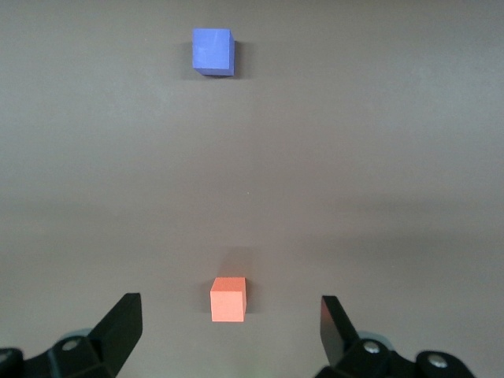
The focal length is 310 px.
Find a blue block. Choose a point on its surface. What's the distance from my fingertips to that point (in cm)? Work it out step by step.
Where the fingertips would meet: at (233, 301), depth ≈ 16.4 cm
Blue block: at (213, 43), depth ≈ 48.2 cm
Ahead = object depth - fingertip depth = 48.2 - 16.4 = 31.8 cm
Right of the fingertips ≈ -5.4 cm
Down from the fingertips ≈ -29.3 cm
Distance = √(ahead² + right² + down²) = √(31.8² + (-5.4)² + (-29.3)²) = 43.6 cm
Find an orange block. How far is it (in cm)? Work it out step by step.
Pixel: (228, 295)
Opposite edges: (228, 277), (228, 321)
Size in pixels = 321 - 277 = 44 px
Physical size ≈ 8.2 cm
Depth = focal length × physical size / size in pixels = 310 × 8.2 / 44 = 57.8 cm
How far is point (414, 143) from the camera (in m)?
0.56
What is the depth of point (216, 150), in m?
0.58
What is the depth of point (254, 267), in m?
0.62
